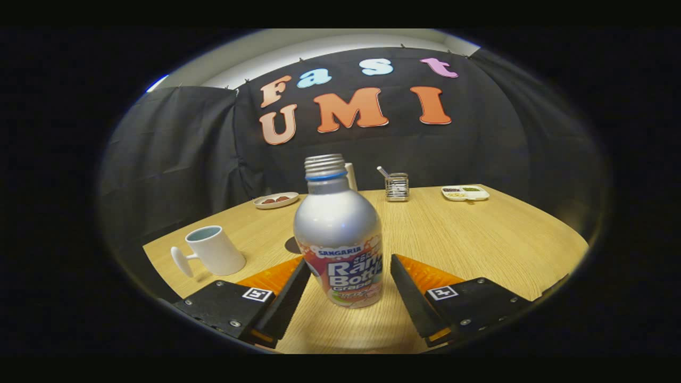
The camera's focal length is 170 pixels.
If the gripper traveled in a straight line from the camera to each object, which trip would be shorter, the silver metal bottle at column 338, row 236 or the white mug?
Options: the white mug | the silver metal bottle
the silver metal bottle
Turning the picture 90 degrees clockwise into portrait, which half would hold the white mug, the bottom or top?
Options: top | bottom
top
Is the list [the silver metal bottle at column 338, row 236, the white mug] already sorted by image x from largest to smallest, with x growing rightward?
Options: yes | no
yes
Does reaching the white mug with the camera take a longer move than reaching the silver metal bottle at column 338, row 236?
Options: no | yes
yes
